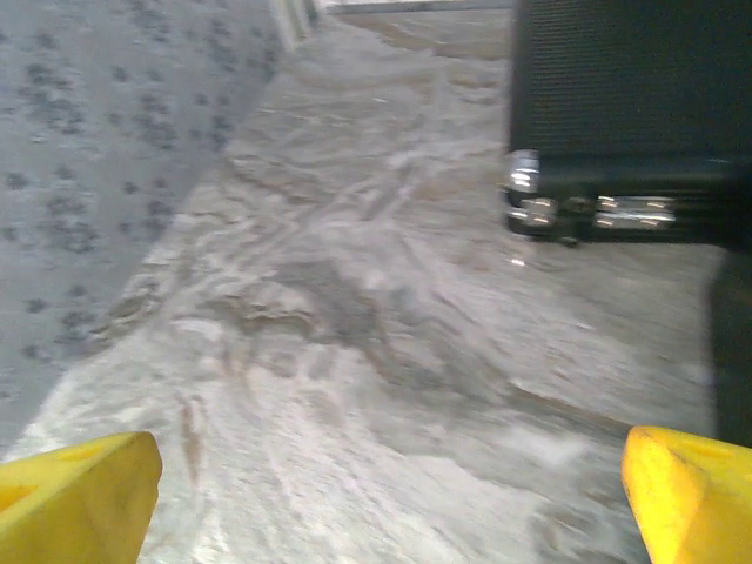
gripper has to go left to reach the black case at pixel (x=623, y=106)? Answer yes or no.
No
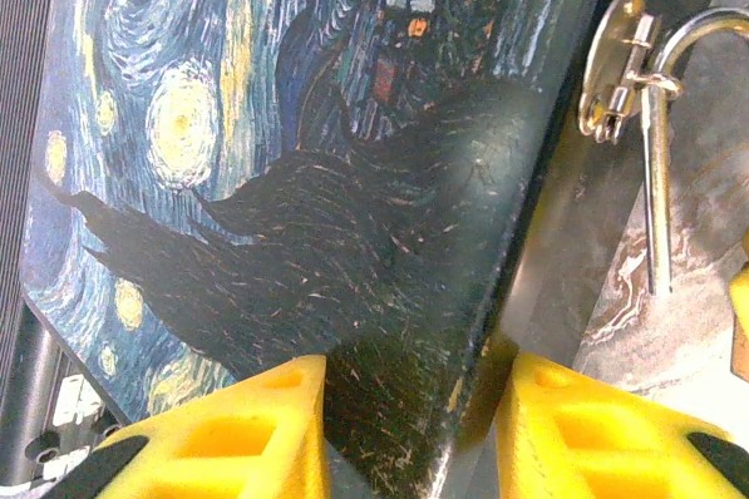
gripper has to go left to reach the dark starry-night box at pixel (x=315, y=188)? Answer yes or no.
Yes
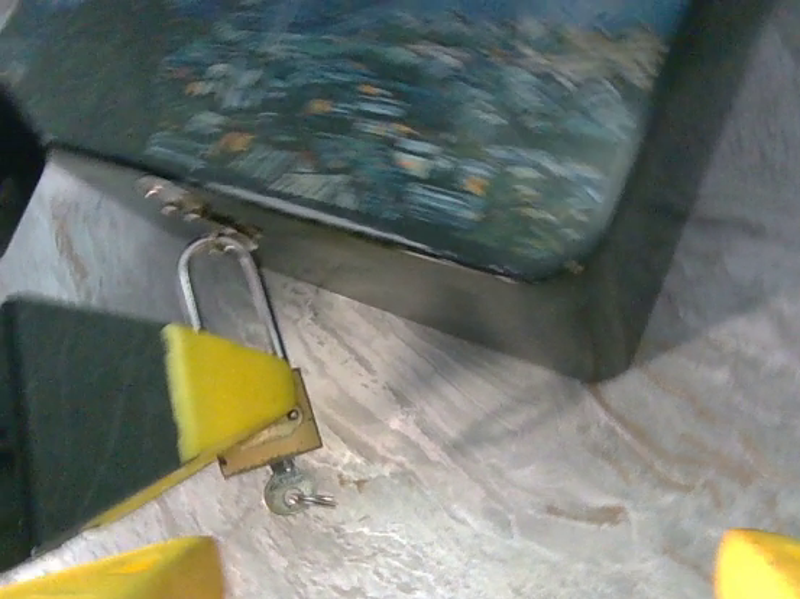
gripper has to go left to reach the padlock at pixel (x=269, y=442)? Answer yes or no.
Yes
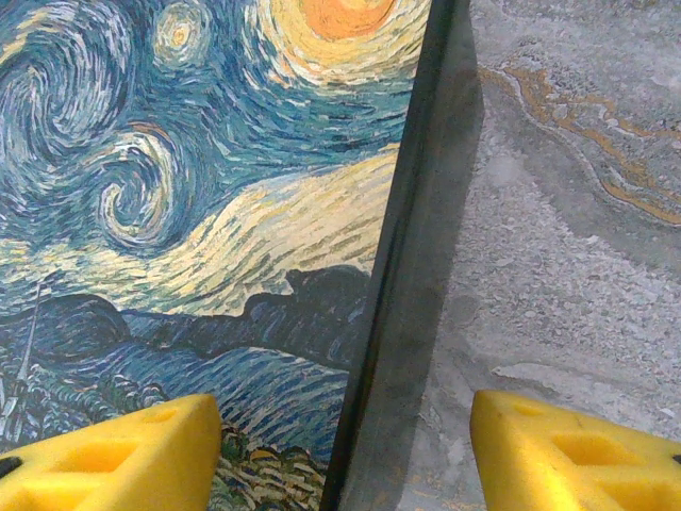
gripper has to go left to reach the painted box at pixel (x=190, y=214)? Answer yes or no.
Yes
